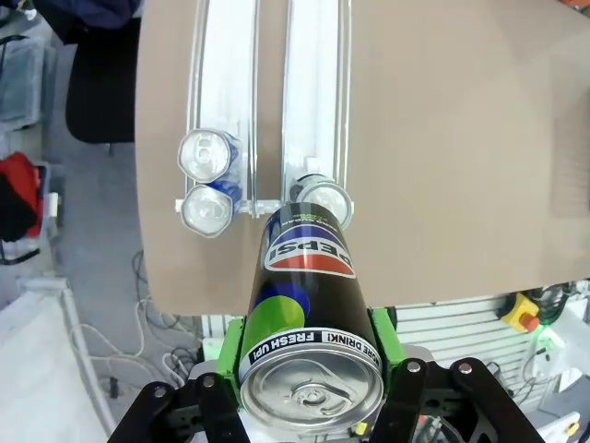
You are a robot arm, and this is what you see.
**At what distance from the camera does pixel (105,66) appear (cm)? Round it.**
Its depth is about 80 cm.

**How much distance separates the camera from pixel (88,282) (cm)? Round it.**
Looks like 137 cm.

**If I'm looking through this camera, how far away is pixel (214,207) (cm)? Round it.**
I'd say 31 cm.

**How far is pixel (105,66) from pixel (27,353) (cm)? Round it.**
Approximately 120 cm.

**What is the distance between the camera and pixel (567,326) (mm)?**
It's roughly 679 mm from the lens.

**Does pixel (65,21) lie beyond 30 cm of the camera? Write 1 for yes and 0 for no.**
1

